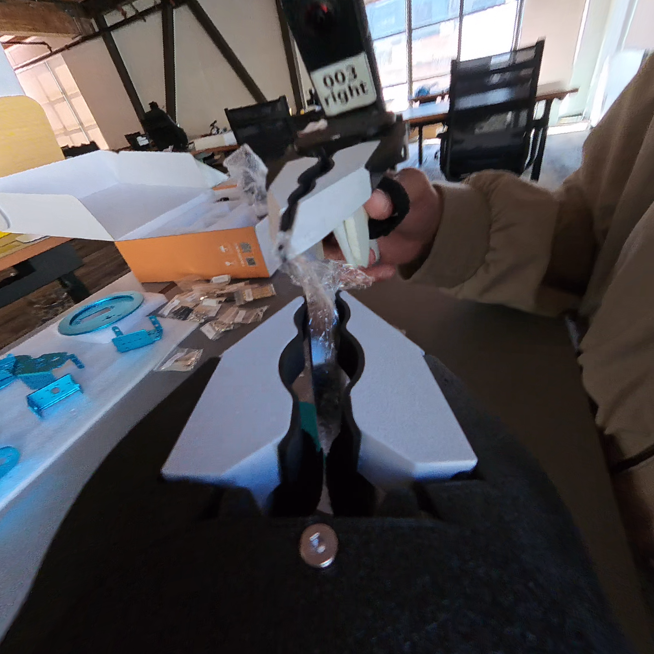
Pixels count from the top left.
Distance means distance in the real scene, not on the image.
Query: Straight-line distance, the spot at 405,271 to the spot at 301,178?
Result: 0.153 m
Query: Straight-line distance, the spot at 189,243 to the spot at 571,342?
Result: 0.532 m
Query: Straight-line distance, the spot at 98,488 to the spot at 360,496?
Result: 0.188 m
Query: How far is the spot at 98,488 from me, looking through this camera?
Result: 0.061 m
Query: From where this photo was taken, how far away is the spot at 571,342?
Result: 0.306 m
